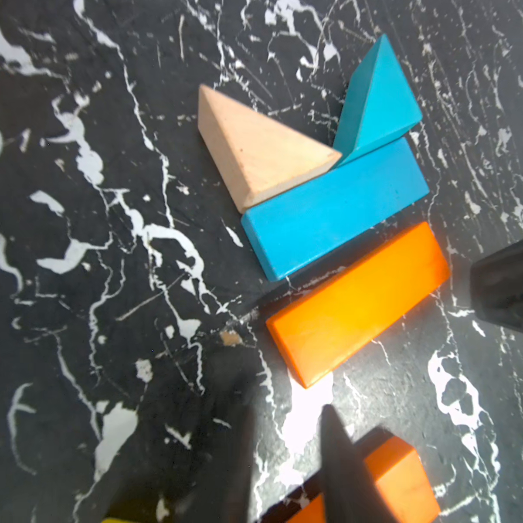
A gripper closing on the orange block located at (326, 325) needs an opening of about 1.1 in.
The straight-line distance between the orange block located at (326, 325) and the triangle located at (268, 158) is 2.4 in.
